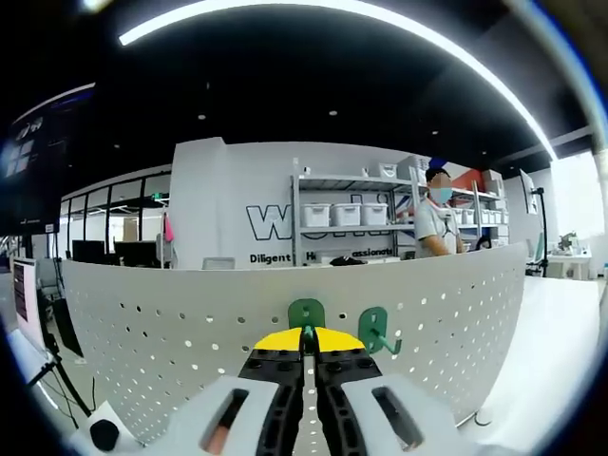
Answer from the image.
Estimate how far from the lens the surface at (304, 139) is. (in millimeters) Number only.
2715

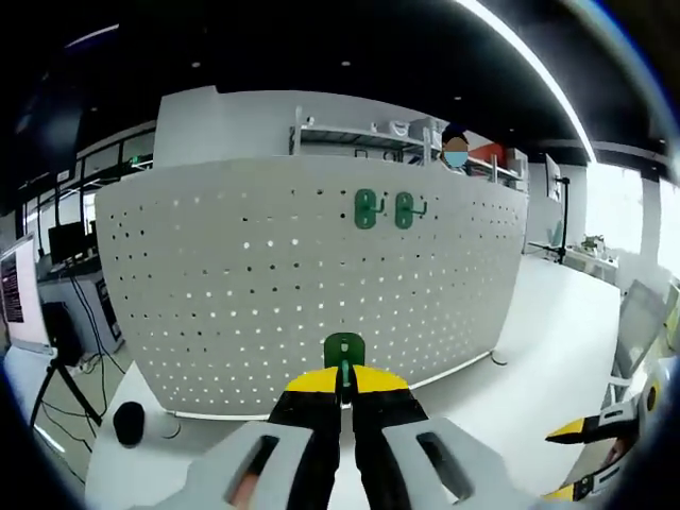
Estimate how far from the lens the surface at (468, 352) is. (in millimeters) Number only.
388

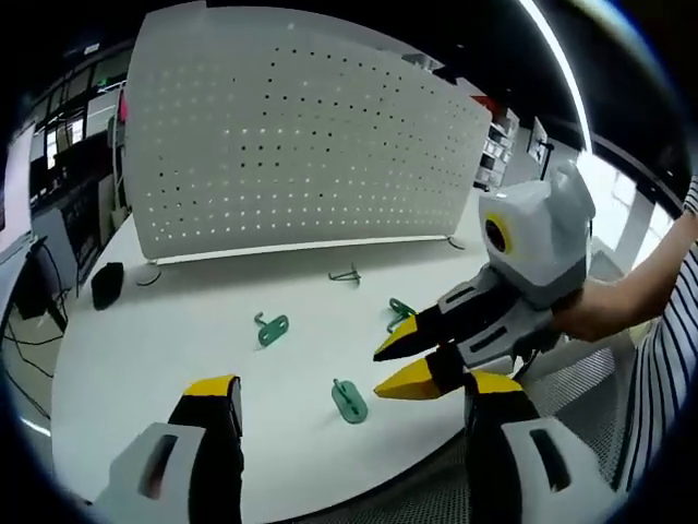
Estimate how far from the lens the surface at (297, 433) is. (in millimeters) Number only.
166

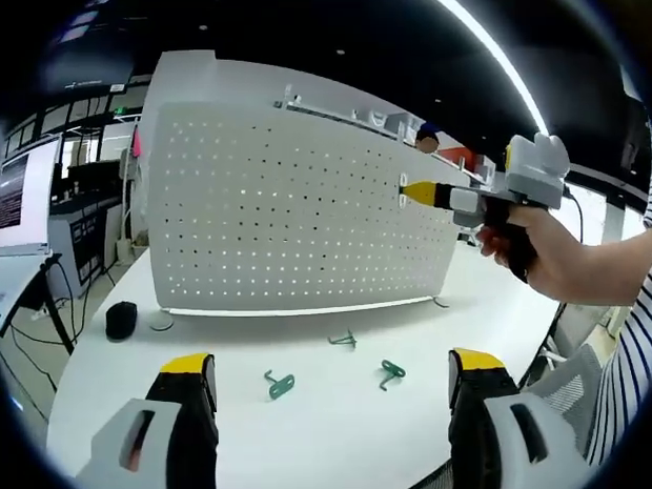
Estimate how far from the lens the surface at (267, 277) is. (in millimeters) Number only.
389

